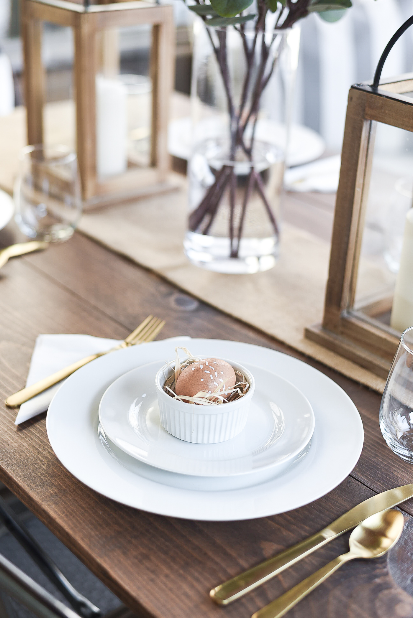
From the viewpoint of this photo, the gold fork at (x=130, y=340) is 91.7 centimeters away.
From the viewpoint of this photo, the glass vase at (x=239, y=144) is 105.4 centimeters away.
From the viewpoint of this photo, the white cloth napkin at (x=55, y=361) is 88.1 centimeters away.
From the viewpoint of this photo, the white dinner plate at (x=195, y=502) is 70.5 centimeters away.
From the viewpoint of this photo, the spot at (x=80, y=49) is 114.1 centimeters away.
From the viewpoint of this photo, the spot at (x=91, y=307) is 99.5 centimeters away.
